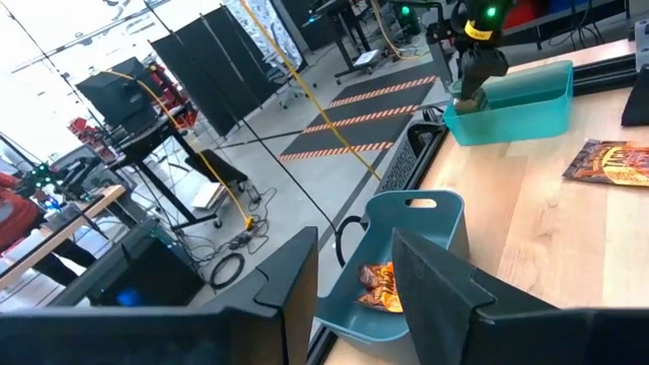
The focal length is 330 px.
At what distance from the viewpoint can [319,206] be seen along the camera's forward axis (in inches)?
96.01

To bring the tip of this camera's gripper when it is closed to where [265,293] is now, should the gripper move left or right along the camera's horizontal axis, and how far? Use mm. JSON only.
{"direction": "left", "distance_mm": 22}

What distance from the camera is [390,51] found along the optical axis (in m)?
4.539

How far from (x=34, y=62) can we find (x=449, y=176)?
4.915m

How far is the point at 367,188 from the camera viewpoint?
231.7cm

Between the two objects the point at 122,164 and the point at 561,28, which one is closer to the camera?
the point at 561,28

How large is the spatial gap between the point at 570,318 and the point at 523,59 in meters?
3.139

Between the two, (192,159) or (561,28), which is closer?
(561,28)

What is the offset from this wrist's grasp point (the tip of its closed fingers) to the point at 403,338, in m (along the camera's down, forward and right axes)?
(0.114, 0.175, 0.056)

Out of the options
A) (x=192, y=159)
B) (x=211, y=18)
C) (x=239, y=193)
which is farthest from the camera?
(x=211, y=18)

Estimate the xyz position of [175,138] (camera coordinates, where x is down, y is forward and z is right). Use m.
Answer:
(-0.430, 2.972, -1.372)

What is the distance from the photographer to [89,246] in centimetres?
233.0

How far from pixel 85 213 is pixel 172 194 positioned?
91.4 centimetres

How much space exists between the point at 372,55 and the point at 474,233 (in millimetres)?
4467

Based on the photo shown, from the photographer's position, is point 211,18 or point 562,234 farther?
point 211,18

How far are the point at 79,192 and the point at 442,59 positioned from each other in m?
2.821

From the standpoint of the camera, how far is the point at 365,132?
9.989 feet

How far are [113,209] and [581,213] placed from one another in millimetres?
2877

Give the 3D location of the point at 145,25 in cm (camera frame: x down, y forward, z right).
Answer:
(-232.6, 473.0, -263.9)

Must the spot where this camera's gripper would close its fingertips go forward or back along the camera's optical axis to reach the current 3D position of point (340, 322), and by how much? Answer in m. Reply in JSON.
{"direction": "forward", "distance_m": 0.293}

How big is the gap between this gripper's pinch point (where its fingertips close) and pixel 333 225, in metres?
2.061

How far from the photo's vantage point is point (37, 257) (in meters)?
1.894

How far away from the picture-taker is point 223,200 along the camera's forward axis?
3.221 meters

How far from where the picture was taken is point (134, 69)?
8.738 ft

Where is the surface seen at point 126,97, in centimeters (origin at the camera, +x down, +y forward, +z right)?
(-68.8, 255.0, -157.1)

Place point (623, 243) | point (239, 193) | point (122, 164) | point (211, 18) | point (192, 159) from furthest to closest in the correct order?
point (211, 18) > point (239, 193) > point (192, 159) > point (122, 164) > point (623, 243)

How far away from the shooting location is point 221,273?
2.356 meters
